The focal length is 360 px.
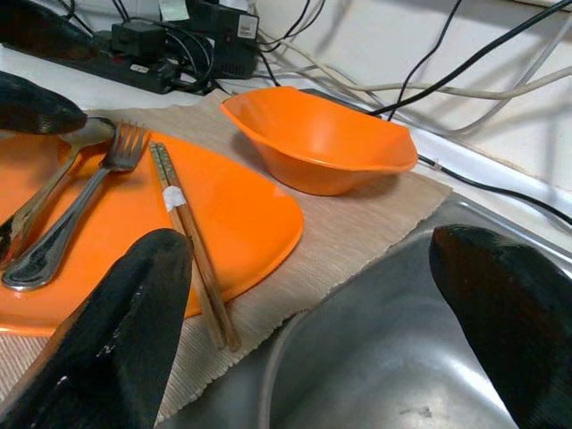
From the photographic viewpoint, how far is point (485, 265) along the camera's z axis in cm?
7.6

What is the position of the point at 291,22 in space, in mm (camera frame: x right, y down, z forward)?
(12, -313, 605)

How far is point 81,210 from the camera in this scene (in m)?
0.218

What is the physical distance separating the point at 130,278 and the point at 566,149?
469 millimetres

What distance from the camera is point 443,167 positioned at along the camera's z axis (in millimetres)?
448

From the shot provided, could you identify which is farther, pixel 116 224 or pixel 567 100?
pixel 567 100

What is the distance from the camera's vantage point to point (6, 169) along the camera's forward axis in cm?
23.2

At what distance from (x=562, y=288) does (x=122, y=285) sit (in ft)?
0.264

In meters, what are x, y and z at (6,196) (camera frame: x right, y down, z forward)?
(-0.166, -0.007, 0.214)

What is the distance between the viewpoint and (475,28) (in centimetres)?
41.8

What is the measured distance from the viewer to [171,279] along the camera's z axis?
0.269ft

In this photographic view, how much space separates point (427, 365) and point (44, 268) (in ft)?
1.217

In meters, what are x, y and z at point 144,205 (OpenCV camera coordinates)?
(-0.094, -0.002, 0.241)

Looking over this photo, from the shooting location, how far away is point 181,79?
1.729 feet

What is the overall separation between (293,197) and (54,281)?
182 mm

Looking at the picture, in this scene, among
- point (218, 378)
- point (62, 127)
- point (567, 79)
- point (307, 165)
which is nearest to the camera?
point (218, 378)

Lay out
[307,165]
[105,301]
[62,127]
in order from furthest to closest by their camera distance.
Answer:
[307,165] → [62,127] → [105,301]

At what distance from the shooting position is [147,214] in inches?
9.12

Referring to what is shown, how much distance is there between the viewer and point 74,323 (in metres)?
0.061

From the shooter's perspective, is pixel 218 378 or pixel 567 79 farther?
pixel 567 79

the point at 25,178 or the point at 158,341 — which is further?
the point at 25,178

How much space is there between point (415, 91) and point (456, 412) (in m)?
0.373

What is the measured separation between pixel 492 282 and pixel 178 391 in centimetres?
11.9
